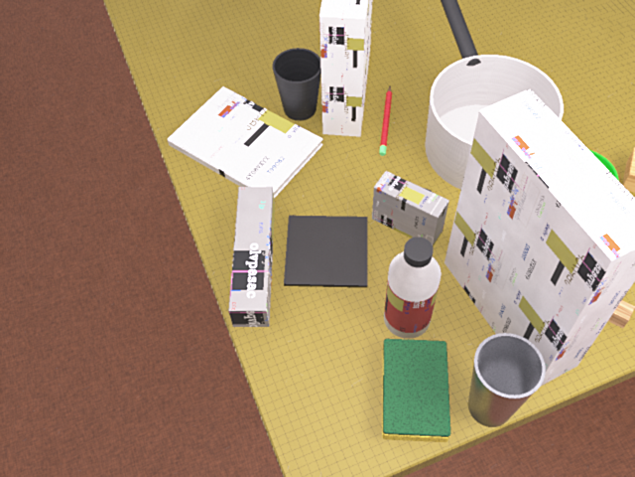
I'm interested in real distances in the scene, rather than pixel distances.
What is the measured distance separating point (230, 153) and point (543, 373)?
1.701 ft

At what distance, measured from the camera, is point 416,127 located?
3.439 feet

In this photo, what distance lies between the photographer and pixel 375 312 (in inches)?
34.86

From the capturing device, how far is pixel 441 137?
94.2 centimetres

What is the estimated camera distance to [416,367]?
2.686 feet

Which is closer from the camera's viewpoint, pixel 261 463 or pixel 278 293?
pixel 278 293

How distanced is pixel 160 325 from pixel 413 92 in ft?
2.922

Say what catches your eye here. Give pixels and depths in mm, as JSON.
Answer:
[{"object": "box", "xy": [252, 257], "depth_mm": 883}, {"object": "cube", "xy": [622, 314], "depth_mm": 852}]

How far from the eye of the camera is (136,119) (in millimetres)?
2045

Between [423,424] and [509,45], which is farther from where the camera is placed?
[509,45]

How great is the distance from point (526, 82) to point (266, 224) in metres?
0.412

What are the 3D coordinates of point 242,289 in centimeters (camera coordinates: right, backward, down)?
(-8.8, -85.9, 6.0)

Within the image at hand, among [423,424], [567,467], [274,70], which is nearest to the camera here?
[423,424]

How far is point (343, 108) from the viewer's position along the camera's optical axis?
0.997 meters

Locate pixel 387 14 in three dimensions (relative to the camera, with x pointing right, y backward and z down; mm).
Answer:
(114, -1185, -364)

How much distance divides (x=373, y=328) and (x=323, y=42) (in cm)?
35.7

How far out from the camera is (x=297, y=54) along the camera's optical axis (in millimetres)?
1026

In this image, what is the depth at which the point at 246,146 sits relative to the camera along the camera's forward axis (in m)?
1.020
